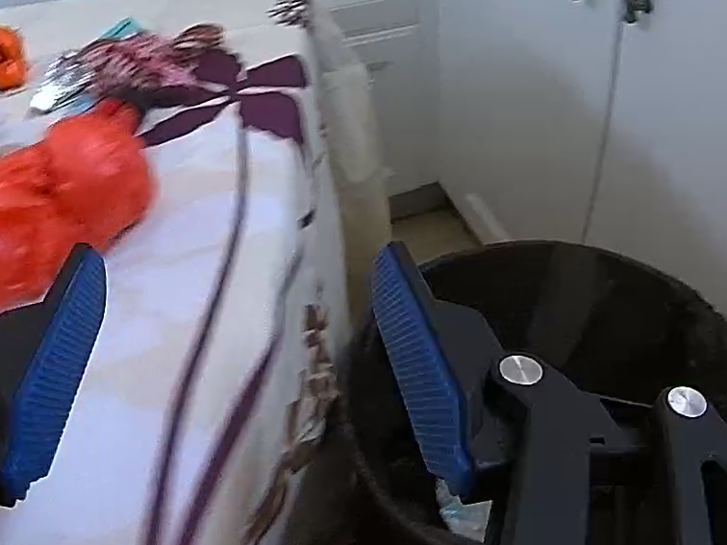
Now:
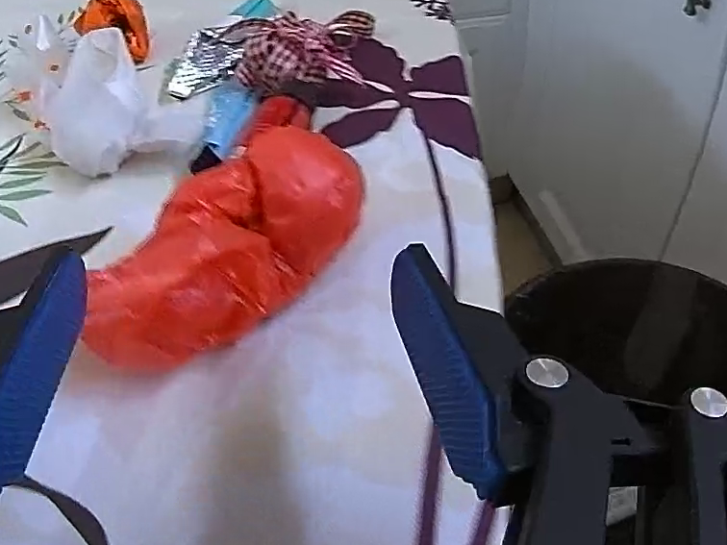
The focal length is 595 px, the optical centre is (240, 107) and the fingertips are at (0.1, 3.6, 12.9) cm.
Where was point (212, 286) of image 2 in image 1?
[1, 242]
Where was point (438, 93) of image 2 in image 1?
[266, 88]
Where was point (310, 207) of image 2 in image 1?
[86, 176]
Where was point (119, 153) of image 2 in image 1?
out of view
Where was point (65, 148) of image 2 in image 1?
out of view
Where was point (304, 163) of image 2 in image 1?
[89, 144]
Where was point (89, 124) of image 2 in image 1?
out of view
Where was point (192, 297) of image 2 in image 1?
out of view
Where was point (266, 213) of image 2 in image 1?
[53, 185]
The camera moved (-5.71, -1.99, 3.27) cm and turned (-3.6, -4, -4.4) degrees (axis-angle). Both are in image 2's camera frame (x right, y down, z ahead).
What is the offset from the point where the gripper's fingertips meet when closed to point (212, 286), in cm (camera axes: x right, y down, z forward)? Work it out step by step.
Same point in image 1: (1, 242)
Lens distortion: too large to triangulate
Depth ≈ 14.4 cm
Right of the camera ≈ -0.7 cm
Down from the camera ≈ 4.5 cm
Offset = (right, down, depth) − fingertips = (-0.7, 4.5, 14.4) − (0.1, 3.6, 12.9) = (-0.8, 0.9, 1.5) cm
Between the fingers? maybe
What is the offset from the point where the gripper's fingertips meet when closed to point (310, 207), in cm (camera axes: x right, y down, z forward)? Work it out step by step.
Same point in image 1: (86, 176)
Lens distortion: small
With the camera's turn undone = (86, 176) rotated by (3.6, 4, 4.4) degrees = (127, 127)
Disparity in x = 127 − 310 = -183 px
Pixels from centre = 127 − 240 = -113 px
Depth = (focal length × move right − pixels from centre × move ahead) ÷ disparity = (595 × (-5.71) − (-113) × 3.27) ÷ (-183) = (-3397.45 − (-369.51)) ÷ (-183) = -3027.94 ÷ (-183) = 16.5 cm
Right of the camera = (x − centre x) × depth ÷ focal length = (310 − 240) × 16.5 ÷ 595 = 1.9 cm
Down from the camera = (y − centre y) × depth ÷ focal length = (207 − 107) × 16.5 ÷ 595 = 2.8 cm
Offset = (right, down, depth) − fingertips = (1.9, 2.8, 16.5) − (0.1, 3.6, 12.9) = (1.8, -0.8, 3.6) cm
Between the fingers? no
